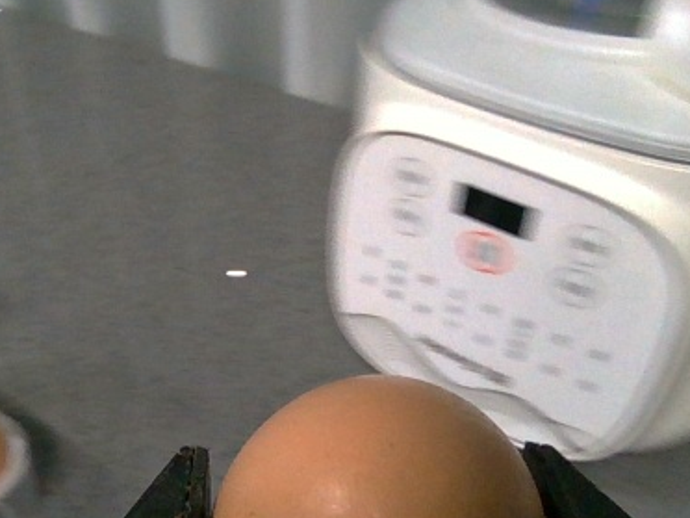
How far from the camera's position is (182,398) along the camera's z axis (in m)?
0.377

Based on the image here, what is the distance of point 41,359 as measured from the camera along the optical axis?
0.397m

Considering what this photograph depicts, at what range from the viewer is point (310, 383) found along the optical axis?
0.389 meters

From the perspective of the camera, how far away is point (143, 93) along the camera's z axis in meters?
0.677

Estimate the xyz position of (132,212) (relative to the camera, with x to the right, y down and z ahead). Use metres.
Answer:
(-0.151, -0.033, 0.517)

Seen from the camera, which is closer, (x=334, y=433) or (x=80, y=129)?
(x=334, y=433)

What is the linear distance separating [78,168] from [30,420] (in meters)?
0.261

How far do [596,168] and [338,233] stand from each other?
0.403ft

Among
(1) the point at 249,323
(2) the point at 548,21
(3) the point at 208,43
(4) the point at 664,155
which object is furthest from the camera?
(3) the point at 208,43

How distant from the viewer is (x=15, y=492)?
0.300 meters

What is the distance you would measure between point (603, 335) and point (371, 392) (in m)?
0.212

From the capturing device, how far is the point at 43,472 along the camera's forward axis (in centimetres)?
33.5

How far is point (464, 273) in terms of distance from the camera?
0.302m

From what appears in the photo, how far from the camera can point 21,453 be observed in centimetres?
30.3

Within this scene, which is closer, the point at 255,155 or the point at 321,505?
the point at 321,505

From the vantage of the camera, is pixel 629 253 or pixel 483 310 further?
pixel 483 310

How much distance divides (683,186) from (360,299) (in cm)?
15.0

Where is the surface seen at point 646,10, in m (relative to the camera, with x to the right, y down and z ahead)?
(0.117, -0.096, 0.302)

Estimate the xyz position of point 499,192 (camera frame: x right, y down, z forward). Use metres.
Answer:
(0.056, -0.024, 0.275)

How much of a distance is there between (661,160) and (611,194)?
18 millimetres

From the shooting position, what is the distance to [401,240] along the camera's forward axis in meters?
0.316

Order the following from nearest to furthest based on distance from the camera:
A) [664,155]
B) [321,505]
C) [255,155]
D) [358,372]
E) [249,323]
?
[321,505] → [664,155] → [358,372] → [249,323] → [255,155]

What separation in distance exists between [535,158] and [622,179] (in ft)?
0.096
